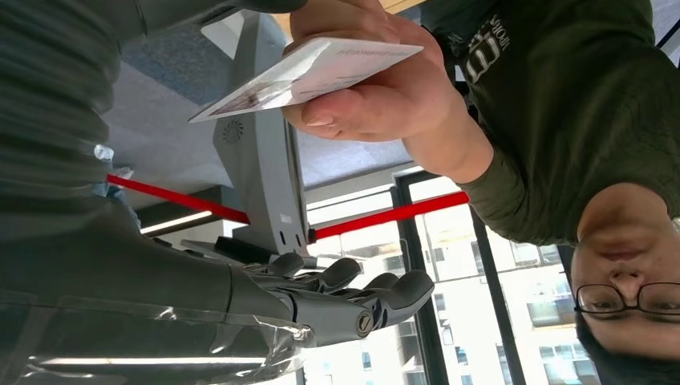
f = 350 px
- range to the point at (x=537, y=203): 619 mm
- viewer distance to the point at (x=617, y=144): 565 mm
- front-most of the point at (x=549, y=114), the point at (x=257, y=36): the point at (x=549, y=114)
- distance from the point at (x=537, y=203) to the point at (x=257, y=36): 1044 mm
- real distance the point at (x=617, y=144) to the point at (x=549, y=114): 115 mm
